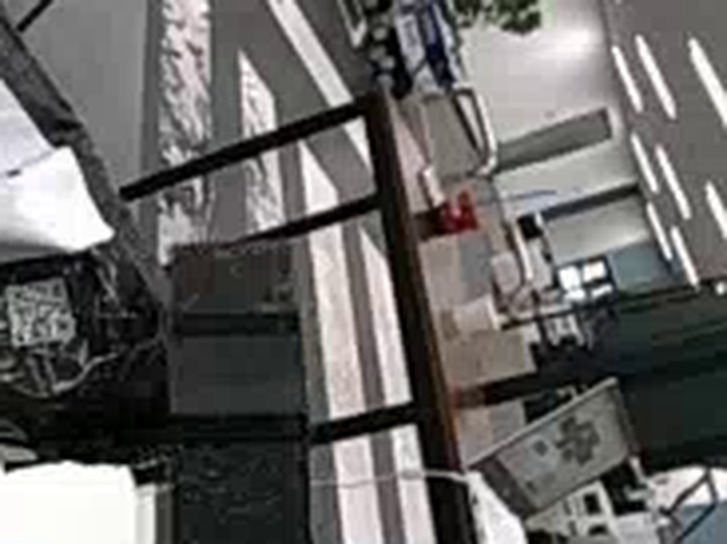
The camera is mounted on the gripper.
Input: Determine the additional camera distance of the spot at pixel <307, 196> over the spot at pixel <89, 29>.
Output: 1.88 metres
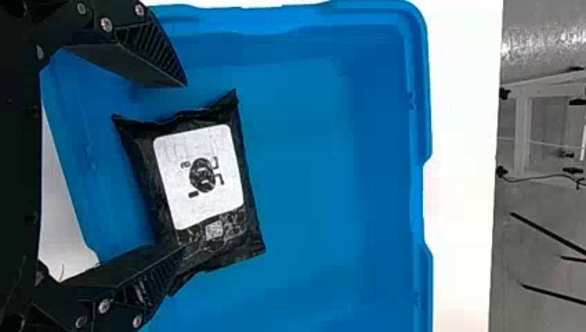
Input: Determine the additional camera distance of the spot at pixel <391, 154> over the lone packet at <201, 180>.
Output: 0.04 metres
